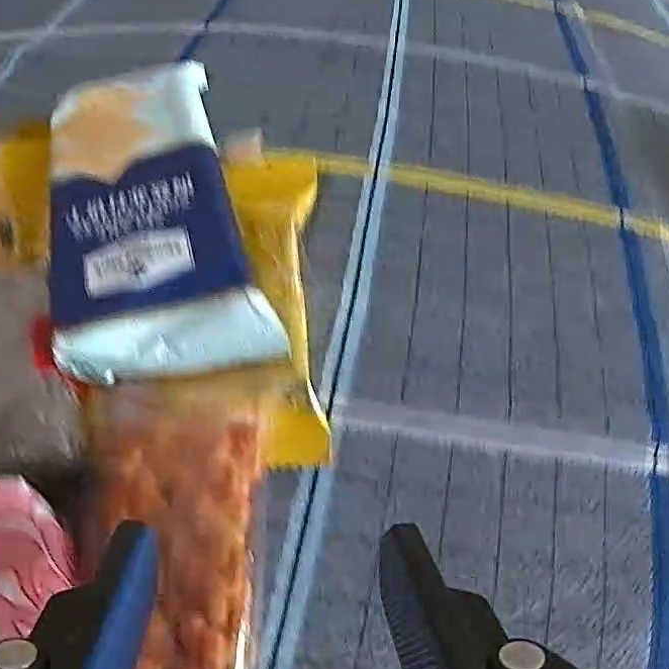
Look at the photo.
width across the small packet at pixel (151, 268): 5.3 cm
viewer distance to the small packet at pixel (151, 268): 15.9 cm
